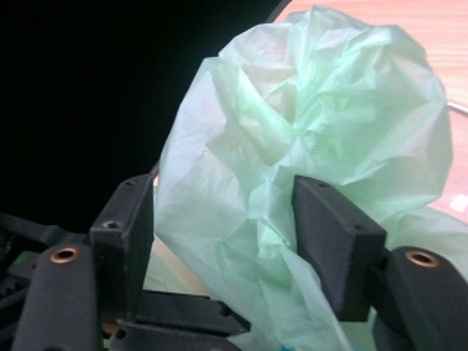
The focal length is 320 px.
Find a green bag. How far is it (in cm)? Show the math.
Position in the image: (315, 101)
Edge pixels: (167, 246), (449, 139)
Apparent size = √((449 - 167)² + (246 - 139)²) = 302 px
Physical size ≈ 9.7 cm
Depth = focal length · physical size / apparent size = 320 · 9.7 / 302 = 10.3 cm
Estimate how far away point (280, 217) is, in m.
0.098
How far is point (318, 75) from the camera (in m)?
0.107
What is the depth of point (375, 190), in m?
0.097
